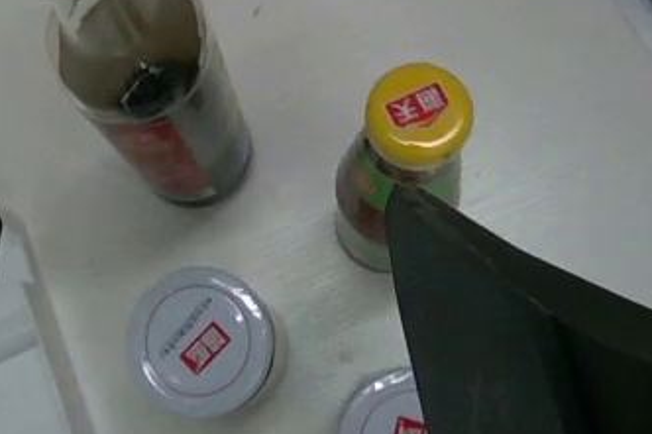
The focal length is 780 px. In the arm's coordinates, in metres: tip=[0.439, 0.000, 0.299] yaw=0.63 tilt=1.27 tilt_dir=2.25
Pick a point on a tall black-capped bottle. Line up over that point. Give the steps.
Tall black-capped bottle: at (142, 69)
Going straight down, the gripper lands at: (296, 344)
Offset right in the picture ≈ -0.037 m
Offset up in the picture ≈ 0.078 m
Picture right, in the arm's axes = (cos(yaw), sin(yaw)) = (cos(0.63), sin(0.63)) = (0.808, 0.589)
Picture up, in the arm's axes = (-sin(yaw), cos(yaw)) = (-0.589, 0.808)
Move = offset right × picture right + offset up × picture up = -0.037 × (0.808, 0.589) + 0.078 × (-0.589, 0.808) = (-0.076, 0.041) m
Goal = tip + move = (0.439, 0.000) + (-0.076, 0.041) = (0.363, 0.041) m
Distance to move = √((-0.076)² + 0.041²) = 0.086 m
Lined up already (within 0.02 m)? 0.086 ≥ 0.02, so no
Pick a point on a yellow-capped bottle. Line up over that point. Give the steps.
Yellow-capped bottle: at (405, 160)
Going straight down, the gripper lands at: (296, 344)
Offset right in the picture ≈ 0.049 m
Offset up in the picture ≈ 0.038 m
Picture right, in the arm's axes = (cos(yaw), sin(yaw)) = (cos(0.63), sin(0.63)) = (0.808, 0.589)
Picture up, in the arm's axes = (-sin(yaw), cos(yaw)) = (-0.589, 0.808)
Move = offset right × picture right + offset up × picture up = 0.049 × (0.808, 0.589) + 0.038 × (-0.589, 0.808) = (0.017, 0.060) m
Goal = tip + move = (0.439, 0.000) + (0.017, 0.060) = (0.456, 0.060) m
Distance to move = √(0.017² + 0.060²) = 0.062 m
Lined up already (within 0.02 m)? 0.062 ≥ 0.02, so no
